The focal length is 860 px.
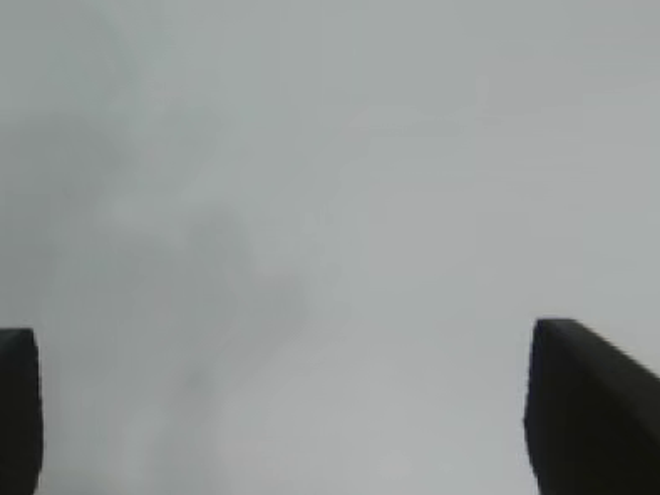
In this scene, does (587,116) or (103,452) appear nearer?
(103,452)

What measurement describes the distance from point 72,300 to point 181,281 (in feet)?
0.151

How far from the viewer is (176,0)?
480 mm

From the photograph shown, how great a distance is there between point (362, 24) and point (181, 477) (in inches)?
10.62

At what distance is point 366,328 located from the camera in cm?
36.0

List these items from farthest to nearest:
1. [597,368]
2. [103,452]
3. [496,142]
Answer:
[496,142], [103,452], [597,368]

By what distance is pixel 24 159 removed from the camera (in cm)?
40.2

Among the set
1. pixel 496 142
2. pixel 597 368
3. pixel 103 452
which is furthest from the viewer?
pixel 496 142

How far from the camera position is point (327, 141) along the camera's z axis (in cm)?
42.0

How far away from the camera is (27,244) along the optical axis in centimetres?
37.4

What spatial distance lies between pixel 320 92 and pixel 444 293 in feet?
0.433

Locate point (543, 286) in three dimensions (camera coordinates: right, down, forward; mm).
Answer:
(90, 16, 377)

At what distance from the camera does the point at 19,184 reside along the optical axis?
1.290 ft

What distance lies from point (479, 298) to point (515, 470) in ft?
0.241

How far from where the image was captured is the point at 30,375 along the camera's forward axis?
0.117 meters

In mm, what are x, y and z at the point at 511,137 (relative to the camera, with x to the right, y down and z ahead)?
(89, -54, 428)

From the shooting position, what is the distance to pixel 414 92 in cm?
44.3

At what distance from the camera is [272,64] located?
0.451 meters

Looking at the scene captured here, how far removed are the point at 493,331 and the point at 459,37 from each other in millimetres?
184

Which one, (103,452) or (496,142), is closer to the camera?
(103,452)

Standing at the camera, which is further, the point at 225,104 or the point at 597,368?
the point at 225,104

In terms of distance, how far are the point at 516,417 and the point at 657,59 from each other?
0.231 m

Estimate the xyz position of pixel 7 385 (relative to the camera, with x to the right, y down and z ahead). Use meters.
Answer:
(-0.040, 0.017, 0.107)
